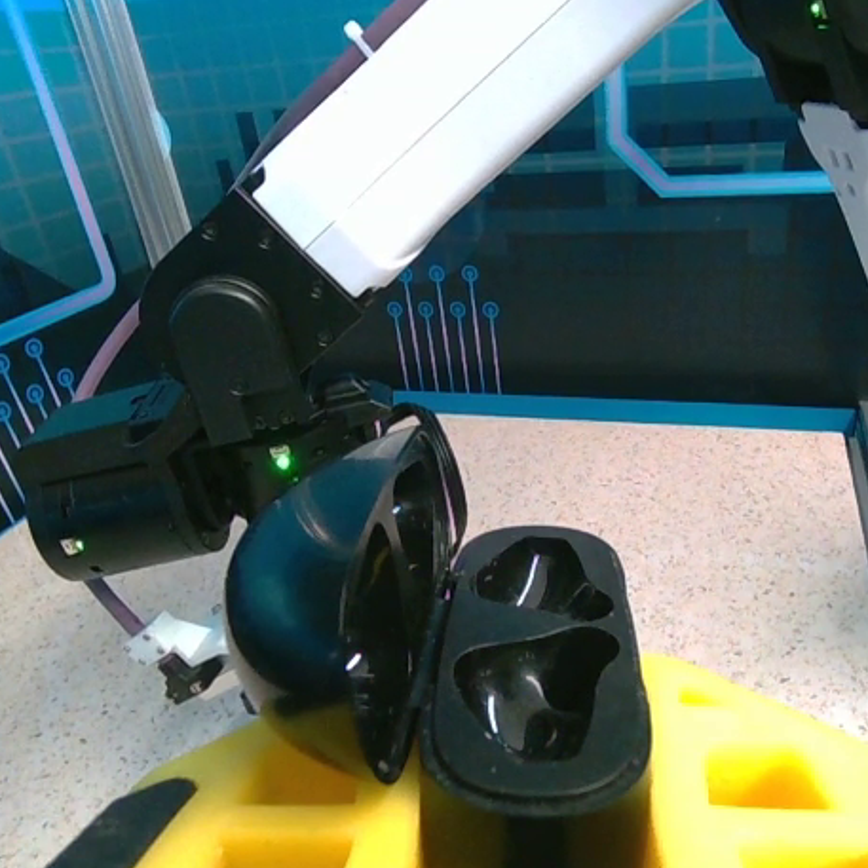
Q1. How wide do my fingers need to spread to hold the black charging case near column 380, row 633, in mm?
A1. 43mm

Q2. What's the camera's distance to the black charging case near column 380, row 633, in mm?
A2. 70mm

